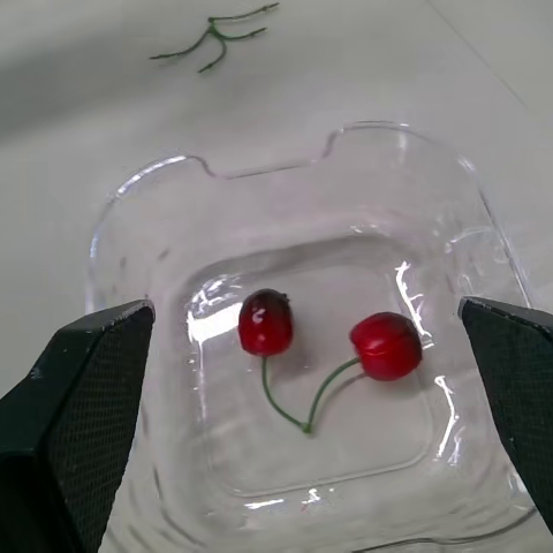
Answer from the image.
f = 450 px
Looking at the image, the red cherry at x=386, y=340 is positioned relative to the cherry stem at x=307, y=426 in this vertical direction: up.
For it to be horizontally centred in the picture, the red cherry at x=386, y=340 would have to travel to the left.
